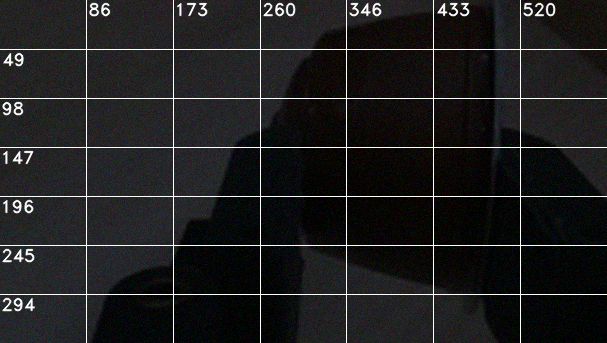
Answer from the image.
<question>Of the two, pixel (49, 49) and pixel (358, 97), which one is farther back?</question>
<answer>pixel (49, 49)</answer>
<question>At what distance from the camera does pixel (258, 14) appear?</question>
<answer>25.5cm</answer>
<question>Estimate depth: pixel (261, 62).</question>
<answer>24.2cm</answer>
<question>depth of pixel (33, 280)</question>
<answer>19.2cm</answer>
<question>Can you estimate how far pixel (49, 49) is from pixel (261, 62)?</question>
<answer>7.2cm</answer>
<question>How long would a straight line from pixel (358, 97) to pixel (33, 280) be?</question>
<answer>12.4cm</answer>
